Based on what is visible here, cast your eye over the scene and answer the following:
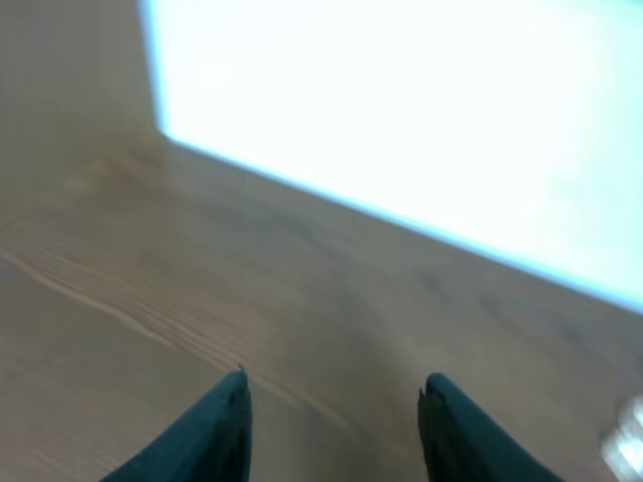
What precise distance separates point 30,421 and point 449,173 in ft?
1.834

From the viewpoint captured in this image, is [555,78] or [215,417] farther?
[555,78]

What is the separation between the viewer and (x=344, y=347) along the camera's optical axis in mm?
497

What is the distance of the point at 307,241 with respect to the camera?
62.6 cm

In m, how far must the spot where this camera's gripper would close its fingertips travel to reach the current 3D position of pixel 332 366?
0.396

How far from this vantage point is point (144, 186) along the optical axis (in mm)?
679

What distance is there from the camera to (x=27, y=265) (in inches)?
21.17

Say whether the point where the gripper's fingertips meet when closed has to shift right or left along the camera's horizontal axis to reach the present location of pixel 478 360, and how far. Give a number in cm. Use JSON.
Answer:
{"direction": "right", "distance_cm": 18.2}

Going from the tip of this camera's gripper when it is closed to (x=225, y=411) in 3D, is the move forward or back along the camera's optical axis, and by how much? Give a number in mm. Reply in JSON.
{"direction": "back", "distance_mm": 20}

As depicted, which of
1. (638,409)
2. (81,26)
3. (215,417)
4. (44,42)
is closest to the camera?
(215,417)

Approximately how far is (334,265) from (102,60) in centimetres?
45.5

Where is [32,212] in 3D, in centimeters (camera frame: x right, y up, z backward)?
(-39.9, 4.0, -61.0)

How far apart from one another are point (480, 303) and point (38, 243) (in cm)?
58.2

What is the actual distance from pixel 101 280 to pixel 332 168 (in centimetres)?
36.4

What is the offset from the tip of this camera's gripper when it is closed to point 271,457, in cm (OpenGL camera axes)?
(-4.8, -16.4, -30.3)

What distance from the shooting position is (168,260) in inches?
22.43

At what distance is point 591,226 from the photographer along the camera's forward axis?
0.570m

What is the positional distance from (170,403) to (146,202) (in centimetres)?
33.1

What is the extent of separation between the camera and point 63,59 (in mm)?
591

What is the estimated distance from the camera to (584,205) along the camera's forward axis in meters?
0.558

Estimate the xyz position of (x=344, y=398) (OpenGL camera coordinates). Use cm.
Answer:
(2.5, -16.3, -45.0)

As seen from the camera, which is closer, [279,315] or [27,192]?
[279,315]

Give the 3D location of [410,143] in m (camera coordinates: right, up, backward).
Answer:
(0.126, 0.137, -0.612)

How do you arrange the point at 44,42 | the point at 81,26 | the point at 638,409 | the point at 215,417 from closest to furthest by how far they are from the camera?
1. the point at 215,417
2. the point at 638,409
3. the point at 44,42
4. the point at 81,26

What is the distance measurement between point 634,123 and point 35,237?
2.455 feet

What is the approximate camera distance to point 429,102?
0.569 meters

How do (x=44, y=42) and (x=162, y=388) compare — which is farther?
(x=44, y=42)
